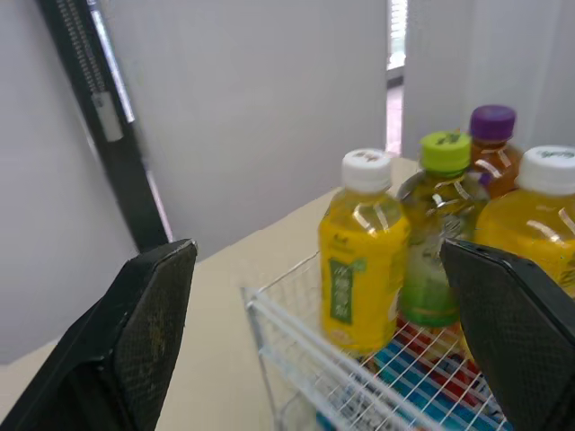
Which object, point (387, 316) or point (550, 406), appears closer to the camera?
point (550, 406)

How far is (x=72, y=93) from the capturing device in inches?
21.20

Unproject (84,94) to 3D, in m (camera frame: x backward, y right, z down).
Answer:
(-0.540, -0.315, -0.187)

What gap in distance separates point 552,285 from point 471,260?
0.020 metres

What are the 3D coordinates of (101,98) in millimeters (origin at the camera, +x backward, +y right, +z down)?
(-555, -298, -187)

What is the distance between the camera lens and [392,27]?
3.194 feet

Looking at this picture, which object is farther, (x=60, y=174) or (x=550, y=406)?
(x=60, y=174)

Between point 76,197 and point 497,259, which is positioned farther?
point 76,197

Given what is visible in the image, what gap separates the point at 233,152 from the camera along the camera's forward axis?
78.6 cm

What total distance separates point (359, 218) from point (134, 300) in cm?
17.2

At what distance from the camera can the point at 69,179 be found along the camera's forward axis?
0.587 metres

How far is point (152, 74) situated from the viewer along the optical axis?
619mm

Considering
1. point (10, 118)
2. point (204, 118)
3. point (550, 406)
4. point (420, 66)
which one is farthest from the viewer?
point (420, 66)

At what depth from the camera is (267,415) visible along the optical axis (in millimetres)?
379

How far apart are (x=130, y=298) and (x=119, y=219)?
0.673 meters

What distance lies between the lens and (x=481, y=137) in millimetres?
264

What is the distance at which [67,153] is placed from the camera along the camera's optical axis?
569 mm

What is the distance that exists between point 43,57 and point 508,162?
0.599m

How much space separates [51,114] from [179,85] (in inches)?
8.69

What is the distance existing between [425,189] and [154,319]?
0.214m

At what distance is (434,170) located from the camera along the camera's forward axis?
23.3cm

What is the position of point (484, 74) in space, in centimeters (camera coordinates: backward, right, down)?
(-94.4, 52.9, -38.1)

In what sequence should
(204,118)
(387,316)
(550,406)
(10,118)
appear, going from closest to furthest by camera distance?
1. (550,406)
2. (387,316)
3. (10,118)
4. (204,118)
